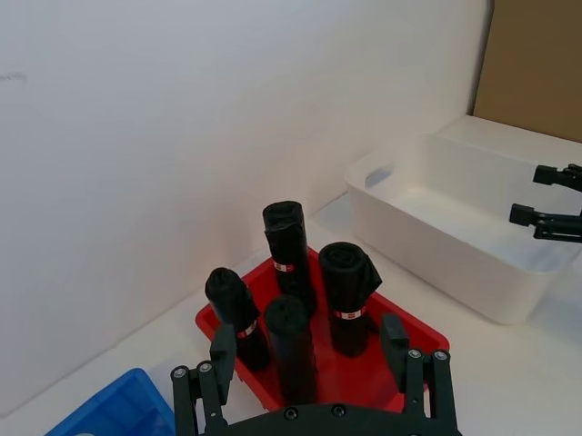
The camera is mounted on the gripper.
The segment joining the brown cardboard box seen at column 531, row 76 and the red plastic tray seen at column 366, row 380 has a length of 68.3cm.
